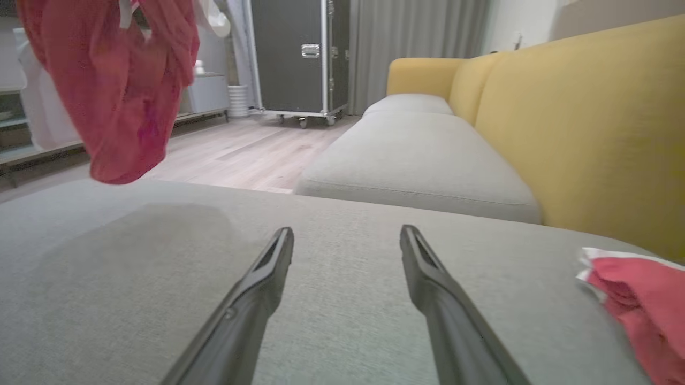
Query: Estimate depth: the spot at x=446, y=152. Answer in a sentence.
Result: That's 74.0 centimeters.
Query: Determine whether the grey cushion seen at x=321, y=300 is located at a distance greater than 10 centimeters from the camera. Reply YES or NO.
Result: YES
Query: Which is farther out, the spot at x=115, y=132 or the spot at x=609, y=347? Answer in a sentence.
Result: The spot at x=115, y=132, it's more distant.
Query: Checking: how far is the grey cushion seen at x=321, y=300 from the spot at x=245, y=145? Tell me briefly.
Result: About 214.8 centimeters.
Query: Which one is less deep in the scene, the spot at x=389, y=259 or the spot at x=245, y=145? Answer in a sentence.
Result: The nearer one is the spot at x=389, y=259.
